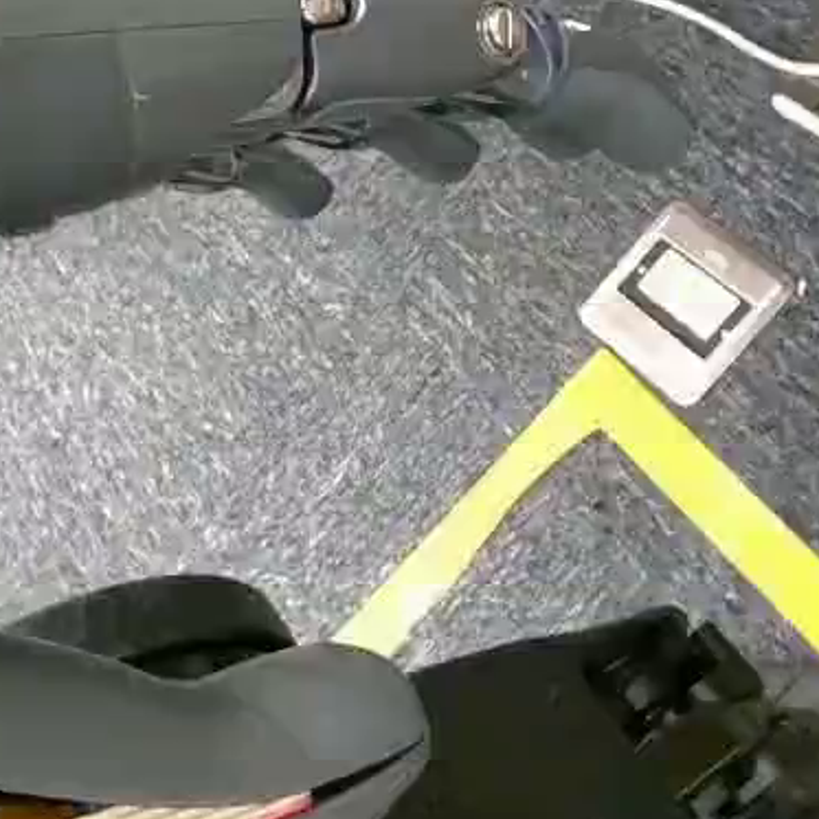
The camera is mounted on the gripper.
the depth at the metal floor socket at column 694, row 290?
=> About 61 cm
Not the length, the width: how wide is the metal floor socket at column 694, row 290?
=> About 10 cm
